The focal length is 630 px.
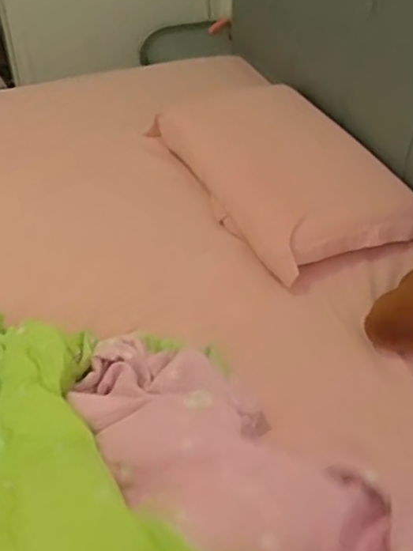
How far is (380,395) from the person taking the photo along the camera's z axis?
109.9 cm

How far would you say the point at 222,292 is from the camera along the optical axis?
1.243 metres

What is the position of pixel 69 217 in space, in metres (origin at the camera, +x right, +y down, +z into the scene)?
(-0.295, -0.125, 1.368)

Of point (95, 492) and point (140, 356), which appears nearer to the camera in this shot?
point (95, 492)

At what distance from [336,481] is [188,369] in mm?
374

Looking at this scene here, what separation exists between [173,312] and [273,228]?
0.274 metres

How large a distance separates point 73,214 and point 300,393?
24.42 inches

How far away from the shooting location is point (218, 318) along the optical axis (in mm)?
1231

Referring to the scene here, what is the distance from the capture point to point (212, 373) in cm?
100.0

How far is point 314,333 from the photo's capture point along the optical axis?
3.849ft

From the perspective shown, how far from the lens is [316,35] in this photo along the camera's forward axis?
1.941 meters

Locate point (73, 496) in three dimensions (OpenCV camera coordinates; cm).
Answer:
(-16.2, 26.9, 76.4)

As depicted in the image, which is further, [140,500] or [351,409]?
[351,409]

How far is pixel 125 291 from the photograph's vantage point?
1.315 meters

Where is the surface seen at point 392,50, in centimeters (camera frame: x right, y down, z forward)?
(48.1, -58.0, 162.4)

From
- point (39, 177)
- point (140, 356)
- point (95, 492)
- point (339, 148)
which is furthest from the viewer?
point (39, 177)

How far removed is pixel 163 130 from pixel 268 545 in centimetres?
131.5

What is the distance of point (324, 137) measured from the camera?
162.2cm

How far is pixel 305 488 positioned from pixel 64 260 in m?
0.810

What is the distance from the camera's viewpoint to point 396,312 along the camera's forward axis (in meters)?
1.162

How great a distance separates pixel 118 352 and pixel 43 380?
0.142 m

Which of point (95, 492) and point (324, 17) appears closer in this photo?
point (95, 492)

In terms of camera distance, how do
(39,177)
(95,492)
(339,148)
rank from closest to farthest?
(95,492) < (339,148) < (39,177)
